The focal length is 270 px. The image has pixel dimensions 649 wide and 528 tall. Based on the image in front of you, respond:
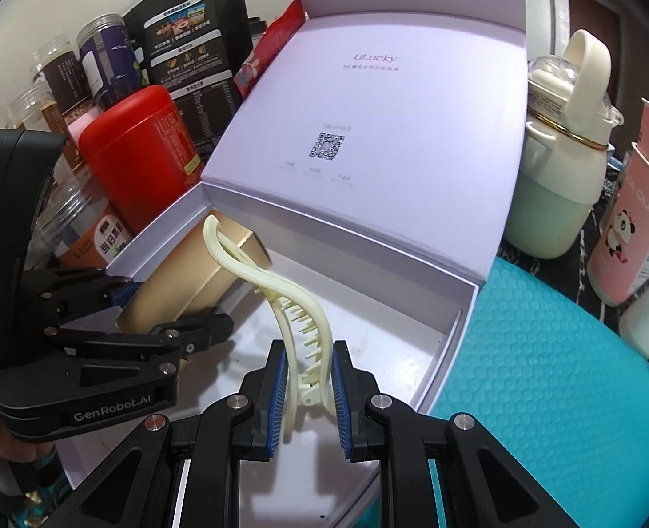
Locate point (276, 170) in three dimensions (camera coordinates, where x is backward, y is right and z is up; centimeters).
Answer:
(-17.2, -3.1, 6.2)

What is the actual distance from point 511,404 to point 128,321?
0.777 feet

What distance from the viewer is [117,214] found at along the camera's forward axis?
0.681ft

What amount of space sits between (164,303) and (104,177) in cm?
14.6

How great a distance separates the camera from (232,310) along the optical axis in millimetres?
187

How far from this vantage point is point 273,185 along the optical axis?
0.559 ft

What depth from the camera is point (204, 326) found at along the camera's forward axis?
0.13 m

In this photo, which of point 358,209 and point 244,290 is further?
point 244,290

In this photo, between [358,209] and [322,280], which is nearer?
[358,209]

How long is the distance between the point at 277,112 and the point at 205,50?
12.6cm

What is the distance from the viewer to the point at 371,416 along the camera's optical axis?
0.07 meters

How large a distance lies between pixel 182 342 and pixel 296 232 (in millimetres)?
99

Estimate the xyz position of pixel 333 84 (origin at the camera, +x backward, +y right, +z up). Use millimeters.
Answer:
(-169, 8, 131)

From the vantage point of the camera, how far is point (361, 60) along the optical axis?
0.16 metres

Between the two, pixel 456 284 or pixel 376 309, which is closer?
pixel 456 284

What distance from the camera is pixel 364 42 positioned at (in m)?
0.17

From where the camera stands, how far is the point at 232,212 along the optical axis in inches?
8.31

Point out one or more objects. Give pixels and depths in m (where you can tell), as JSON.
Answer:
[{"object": "box lid", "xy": [380, 119], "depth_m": 0.148}, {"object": "teal bubble mat", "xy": [536, 395]}, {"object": "dark snack bag", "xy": [185, 48]}]
